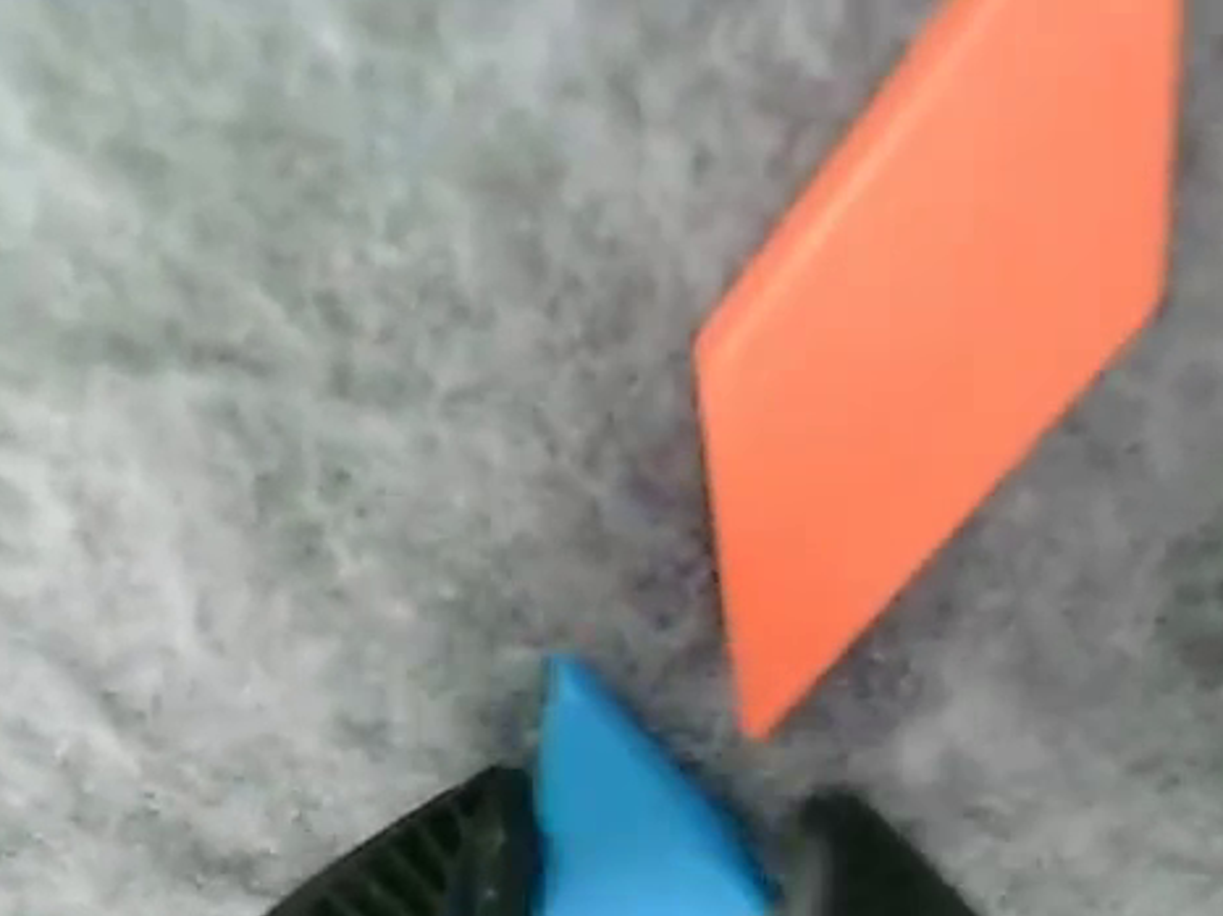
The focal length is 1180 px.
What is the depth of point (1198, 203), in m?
0.091
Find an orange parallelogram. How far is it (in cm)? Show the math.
Position in the image: (938, 337)
Opposite edges: (778, 225), (1049, 428)
Apparent span = √((1049 − 778)² + (428 − 225)²) = 339 px
Actual span ≈ 2.6 cm
Distance = focal length × actual span / apparent span = 1180 × 2.6 / 339 = 9.1 cm
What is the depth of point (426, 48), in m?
0.087
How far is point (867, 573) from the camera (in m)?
0.098
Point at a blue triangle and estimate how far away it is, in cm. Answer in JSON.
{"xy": [623, 898], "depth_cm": 11.5}
